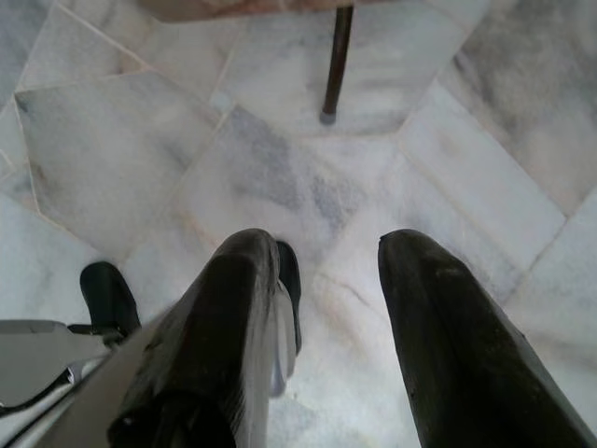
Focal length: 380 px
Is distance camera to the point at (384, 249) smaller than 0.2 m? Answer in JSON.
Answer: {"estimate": true}
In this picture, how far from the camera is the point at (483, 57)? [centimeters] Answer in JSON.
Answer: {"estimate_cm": 62.4}
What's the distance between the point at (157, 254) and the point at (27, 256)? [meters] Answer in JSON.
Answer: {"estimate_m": 0.224}
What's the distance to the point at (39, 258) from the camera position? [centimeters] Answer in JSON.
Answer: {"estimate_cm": 63.5}
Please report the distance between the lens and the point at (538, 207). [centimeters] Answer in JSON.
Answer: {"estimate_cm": 62.8}
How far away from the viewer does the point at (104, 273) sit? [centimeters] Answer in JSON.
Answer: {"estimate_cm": 61.8}
